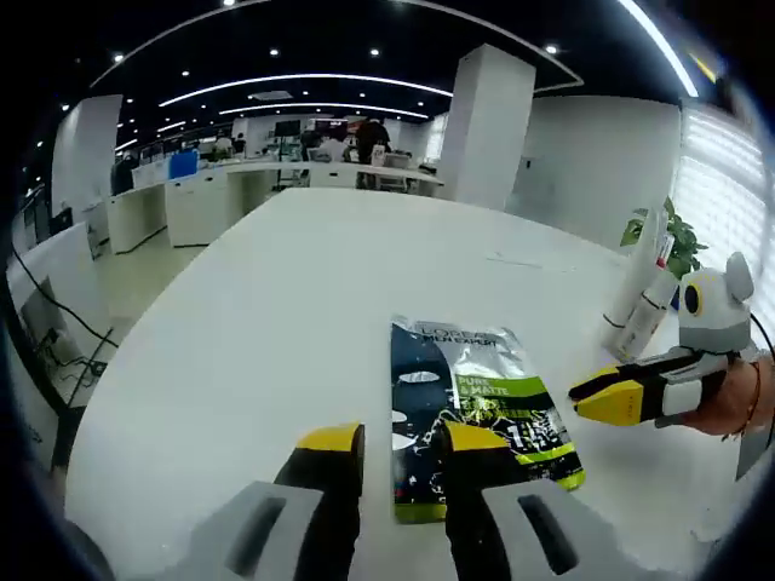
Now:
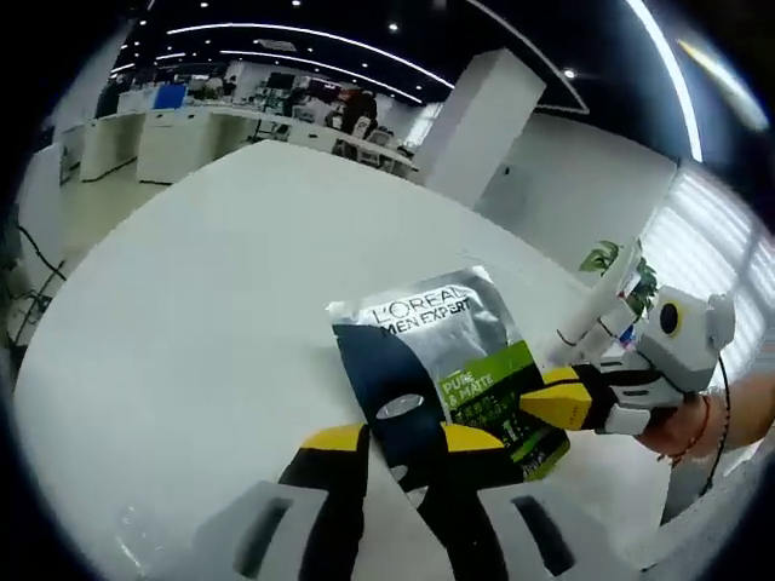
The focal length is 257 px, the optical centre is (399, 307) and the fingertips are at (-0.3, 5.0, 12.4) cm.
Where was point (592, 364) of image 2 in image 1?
[635, 363]
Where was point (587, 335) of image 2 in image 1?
[635, 314]
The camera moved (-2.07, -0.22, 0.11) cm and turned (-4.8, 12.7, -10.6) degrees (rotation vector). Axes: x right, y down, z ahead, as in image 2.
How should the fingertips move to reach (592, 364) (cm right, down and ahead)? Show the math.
Match in image 1: (635, 363)
Lens distortion: too large to triangulate
Estimated depth ≈ 15.4 cm
Right of the camera ≈ 15.1 cm
Down from the camera ≈ 4.5 cm
Offset = (right, down, depth) - fingertips = (15.1, 4.5, 15.4) - (-0.3, 5.0, 12.4) = (15.4, -0.5, 3.0) cm
Between the fingers? no
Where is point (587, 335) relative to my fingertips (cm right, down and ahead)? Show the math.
Match in image 1: (635, 314)
Lens distortion: too large to triangulate
Estimated depth ≈ 24.7 cm
Right of the camera ≈ 22.8 cm
Down from the camera ≈ 3.5 cm
Offset = (right, down, depth) - fingertips = (22.8, 3.5, 24.7) - (-0.3, 5.0, 12.4) = (23.1, -1.5, 12.3) cm
Between the fingers? no
